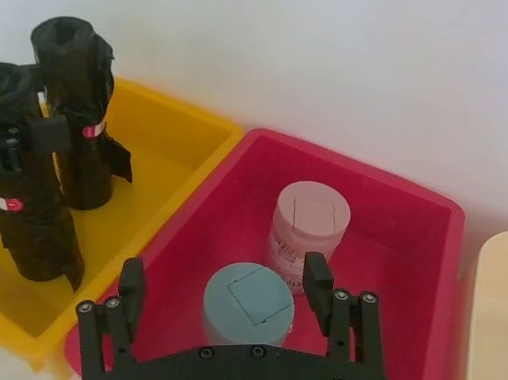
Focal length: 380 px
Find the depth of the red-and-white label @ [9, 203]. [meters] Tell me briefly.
Seen from the camera, the red-and-white label @ [9, 203] lies at a depth of 0.235 meters.
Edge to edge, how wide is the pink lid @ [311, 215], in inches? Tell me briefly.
The width across the pink lid @ [311, 215] works out to 1.9 inches.
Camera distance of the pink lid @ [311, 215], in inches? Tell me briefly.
In camera coordinates, the pink lid @ [311, 215] has a depth of 10.0 inches.
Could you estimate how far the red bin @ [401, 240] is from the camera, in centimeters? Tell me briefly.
The red bin @ [401, 240] lies at roughly 31.5 centimeters from the camera.
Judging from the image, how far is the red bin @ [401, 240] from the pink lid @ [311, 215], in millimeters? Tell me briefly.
The red bin @ [401, 240] and the pink lid @ [311, 215] sit about 114 millimeters from each other.
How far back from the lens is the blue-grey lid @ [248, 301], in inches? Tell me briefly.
The estimated depth of the blue-grey lid @ [248, 301] from the camera is 8.0 inches.
